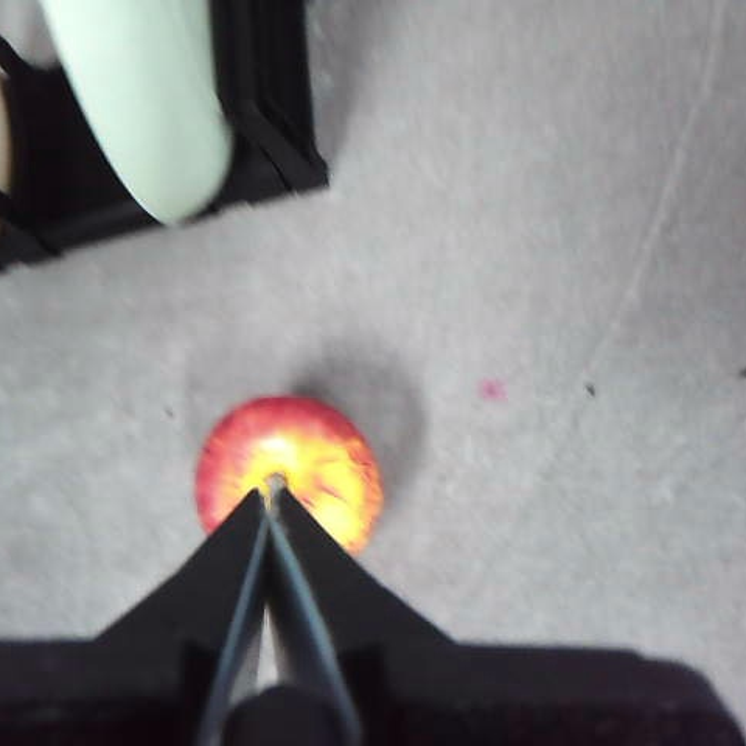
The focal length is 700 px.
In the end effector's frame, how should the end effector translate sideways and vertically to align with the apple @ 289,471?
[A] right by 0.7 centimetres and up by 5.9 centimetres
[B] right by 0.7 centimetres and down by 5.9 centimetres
B
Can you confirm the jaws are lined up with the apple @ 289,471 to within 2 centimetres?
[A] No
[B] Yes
A
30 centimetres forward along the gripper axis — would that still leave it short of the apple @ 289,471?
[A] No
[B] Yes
A
